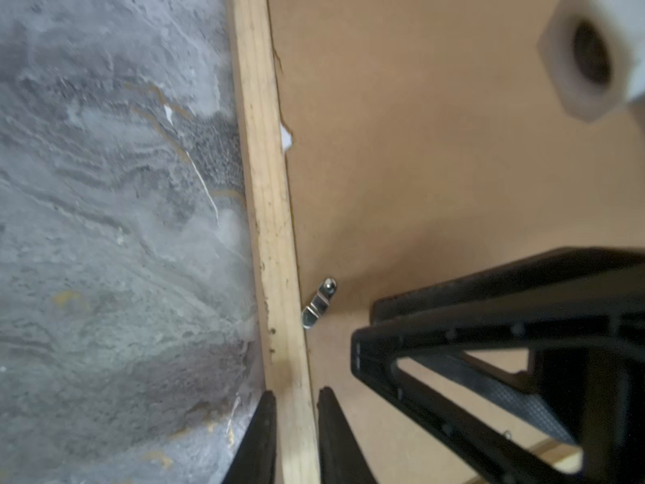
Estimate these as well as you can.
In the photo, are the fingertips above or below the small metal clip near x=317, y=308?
below
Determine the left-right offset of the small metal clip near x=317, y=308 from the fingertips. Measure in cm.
right: 1.0 centimeters
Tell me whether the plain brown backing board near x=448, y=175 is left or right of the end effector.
right
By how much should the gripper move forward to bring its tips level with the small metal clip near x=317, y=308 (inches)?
1.5 inches
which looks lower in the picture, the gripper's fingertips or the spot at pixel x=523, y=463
the spot at pixel x=523, y=463
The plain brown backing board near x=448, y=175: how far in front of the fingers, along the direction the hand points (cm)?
8.9 centimeters
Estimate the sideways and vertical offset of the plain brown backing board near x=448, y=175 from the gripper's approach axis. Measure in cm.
right: 8.6 centimeters and up: 5.5 centimeters
